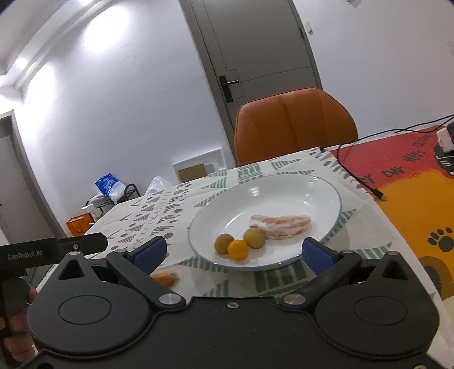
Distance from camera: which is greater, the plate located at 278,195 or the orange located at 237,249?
The plate.
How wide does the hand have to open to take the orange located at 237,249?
~2.5 cm.
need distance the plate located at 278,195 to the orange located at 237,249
~12.9 cm.
